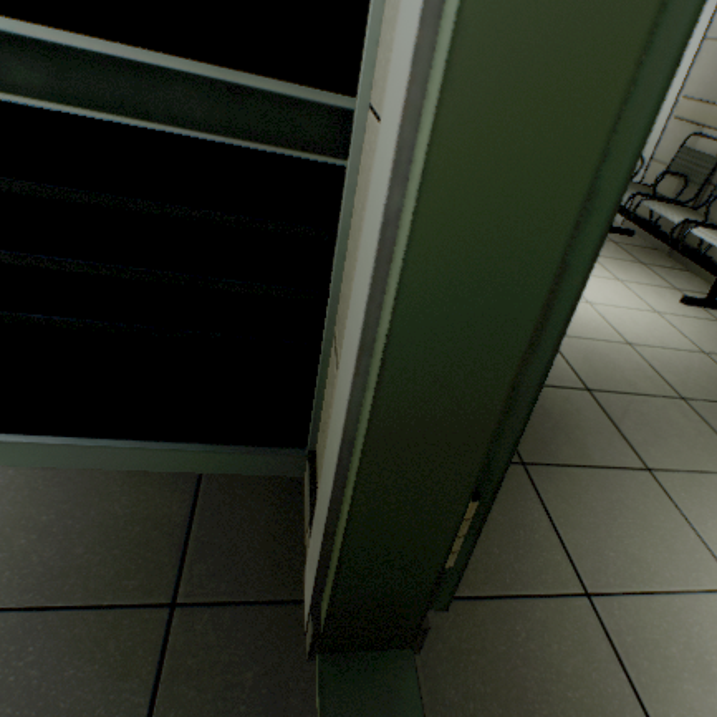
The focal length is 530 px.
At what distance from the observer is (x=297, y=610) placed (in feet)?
3.81

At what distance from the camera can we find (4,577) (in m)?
1.15

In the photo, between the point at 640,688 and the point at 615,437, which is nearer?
the point at 640,688

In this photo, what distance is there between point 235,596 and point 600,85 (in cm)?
115

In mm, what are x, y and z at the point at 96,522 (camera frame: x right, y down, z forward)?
(-602, 389, 1295)

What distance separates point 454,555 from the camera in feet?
3.16

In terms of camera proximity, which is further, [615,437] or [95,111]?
[615,437]

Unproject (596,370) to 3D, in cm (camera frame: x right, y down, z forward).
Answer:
(113, 6, 239)

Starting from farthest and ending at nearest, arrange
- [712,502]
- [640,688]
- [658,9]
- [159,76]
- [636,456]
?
[636,456], [712,502], [640,688], [159,76], [658,9]

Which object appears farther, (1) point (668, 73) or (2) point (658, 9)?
(1) point (668, 73)

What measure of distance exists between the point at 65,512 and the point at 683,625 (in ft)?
5.10

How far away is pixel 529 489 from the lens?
1.61 metres

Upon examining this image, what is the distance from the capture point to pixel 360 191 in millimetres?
1053

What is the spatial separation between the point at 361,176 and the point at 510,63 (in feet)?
1.78

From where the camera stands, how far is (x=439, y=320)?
0.67 m

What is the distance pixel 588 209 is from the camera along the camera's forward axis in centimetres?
70

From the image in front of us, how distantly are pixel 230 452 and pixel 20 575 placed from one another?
50 centimetres

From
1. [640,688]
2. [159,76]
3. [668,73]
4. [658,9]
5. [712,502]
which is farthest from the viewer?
[712,502]

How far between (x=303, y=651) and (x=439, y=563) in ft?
1.24

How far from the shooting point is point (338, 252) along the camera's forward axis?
1.18 metres

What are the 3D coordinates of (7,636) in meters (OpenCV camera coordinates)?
(-0.65, 0.53, 1.05)

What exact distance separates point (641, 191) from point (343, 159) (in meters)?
4.06

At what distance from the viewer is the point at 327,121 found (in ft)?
3.47
